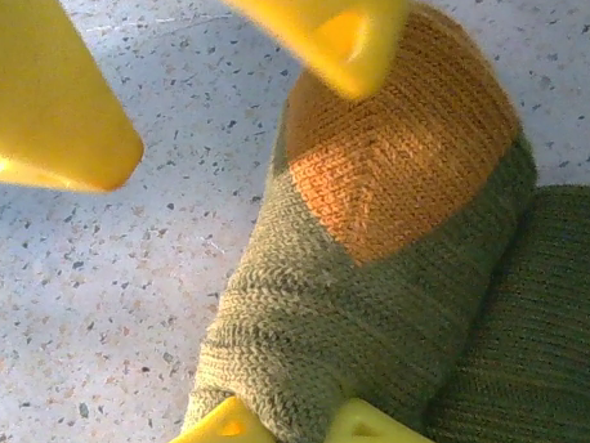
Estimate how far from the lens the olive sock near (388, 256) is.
8.9 cm
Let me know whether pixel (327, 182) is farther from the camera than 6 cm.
yes
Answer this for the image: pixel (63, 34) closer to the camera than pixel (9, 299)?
yes
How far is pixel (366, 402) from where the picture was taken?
8.5 cm
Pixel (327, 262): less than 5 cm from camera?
no
